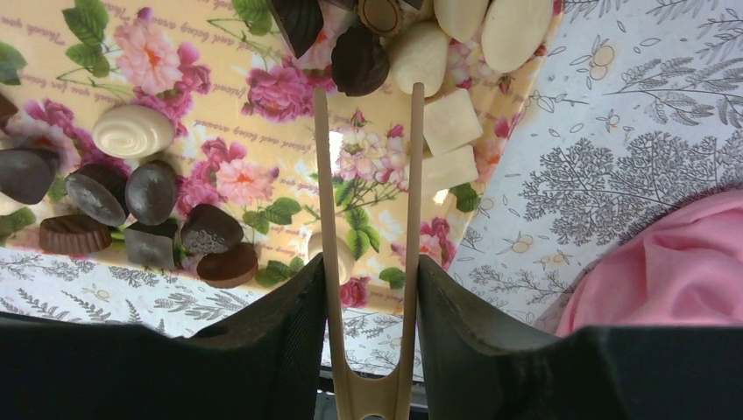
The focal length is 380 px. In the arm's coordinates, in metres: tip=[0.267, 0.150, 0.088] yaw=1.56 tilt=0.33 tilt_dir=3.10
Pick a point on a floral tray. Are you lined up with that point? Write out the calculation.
Floral tray: at (219, 122)
Spot straight below the gripper: (372, 175)
Error right in the image ~ -0.080 m
Error up in the image ~ 0.032 m
Image right, in the arm's axes = (cos(yaw), sin(yaw)) = (cos(1.56), sin(1.56)) = (0.011, 1.000)
Image up, in the arm's axes = (-sin(yaw), cos(yaw)) = (-1.000, 0.011)
Move = error right * image right + error up * image up = -0.080 * (0.011, 1.000) + 0.032 * (-1.000, 0.011) = (-0.033, -0.080) m
Goal = tip + move = (0.267, 0.150) + (-0.033, -0.080) = (0.234, 0.070) m
Distance to move = sqrt((-0.033)**2 + (-0.080)**2) = 0.087 m
Lined up (within 0.02 m)? 0.087 >= 0.02, so no
